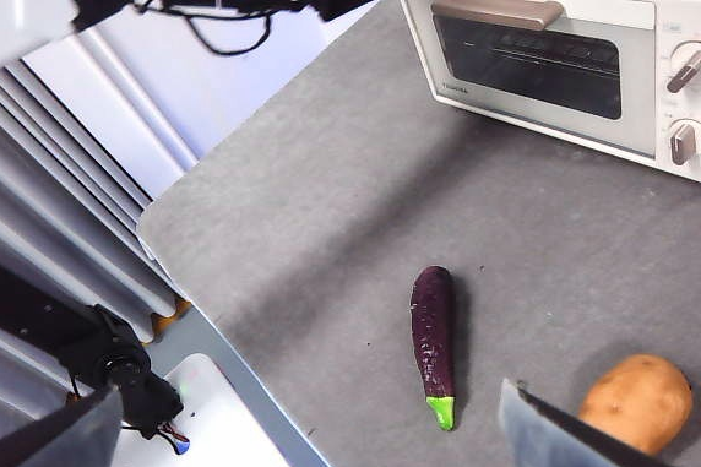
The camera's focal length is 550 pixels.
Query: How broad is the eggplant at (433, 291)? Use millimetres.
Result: 35 mm
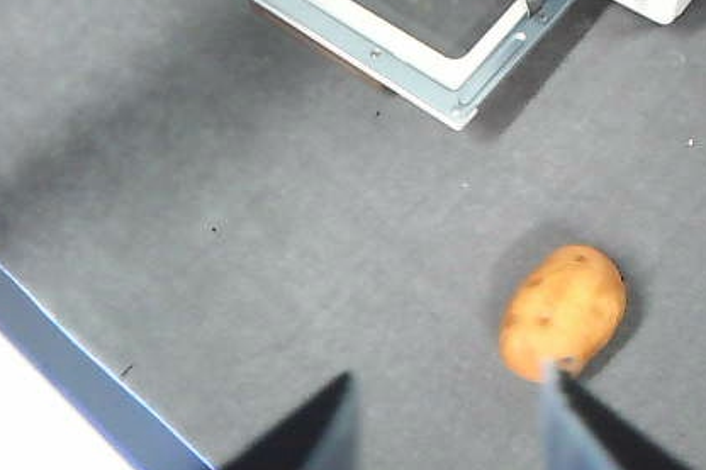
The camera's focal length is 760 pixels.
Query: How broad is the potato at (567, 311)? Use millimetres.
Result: 59 mm
